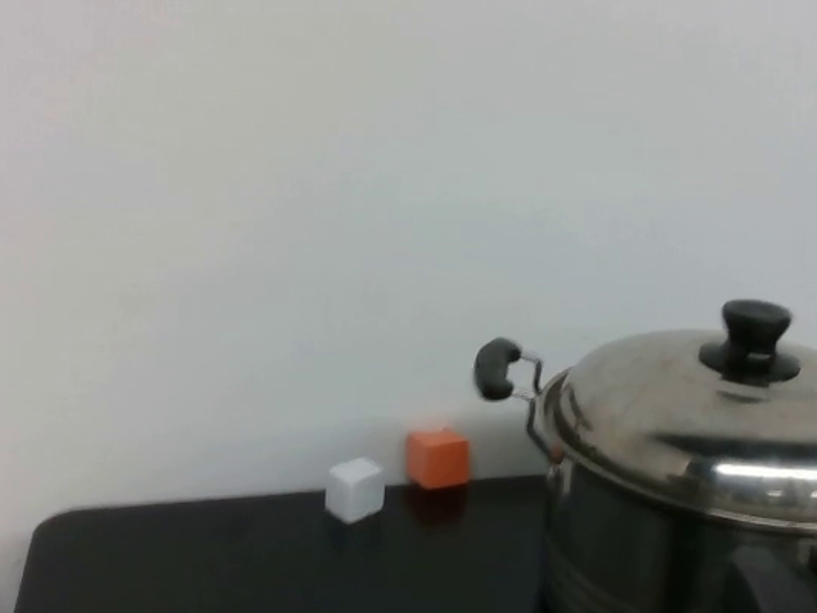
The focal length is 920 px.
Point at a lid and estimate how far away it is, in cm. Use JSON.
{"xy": [736, 422], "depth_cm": 45.8}
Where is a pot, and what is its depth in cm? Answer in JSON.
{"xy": [636, 599], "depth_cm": 48.4}
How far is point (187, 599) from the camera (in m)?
0.554
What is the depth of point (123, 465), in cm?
64.1
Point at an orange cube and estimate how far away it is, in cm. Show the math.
Location: (437, 457)
Edge pixels: (405, 458), (469, 458)
Size in pixels = 469 - 405 = 64 px
Real size ~ 4.9 cm
Distance from the camera = focal length * real size / size in pixels = 920 * 4.9 / 64 = 70.4 cm
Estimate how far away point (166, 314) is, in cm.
61.2
